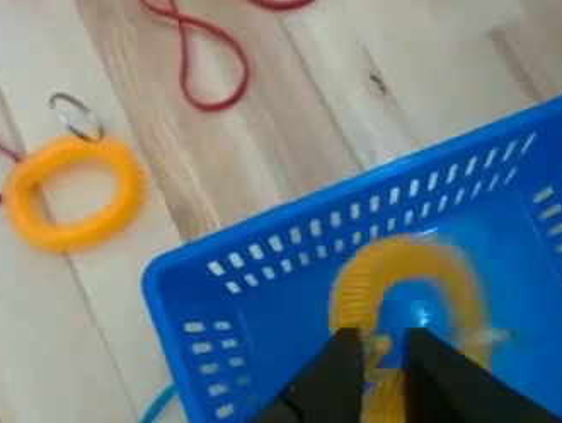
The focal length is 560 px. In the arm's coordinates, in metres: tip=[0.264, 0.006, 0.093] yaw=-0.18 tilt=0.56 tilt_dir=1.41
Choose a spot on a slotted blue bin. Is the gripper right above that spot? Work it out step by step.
Slotted blue bin: at (527, 191)
Where the gripper would land: (361, 359)
Offset right in the image ≈ 0.065 m
Offset up in the image ≈ 0.065 m
Image right, in the arm's axes = (cos(yaw), sin(yaw)) = (cos(-0.18), sin(-0.18)) = (0.984, -0.179)
Image up, in the arm's axes = (-sin(yaw), cos(yaw)) = (0.179, 0.984)
Move = offset right × image right + offset up × image up = 0.065 × (0.984, -0.179) + 0.065 × (0.179, 0.984) = (0.076, 0.052) m
Goal = tip + move = (0.264, 0.006) + (0.076, 0.052) = (0.340, 0.058) m
Length of the move = √(0.076² + 0.052²) = 0.092 m
Lined up (within 0.02 m)? 0.092 ≥ 0.02, so no
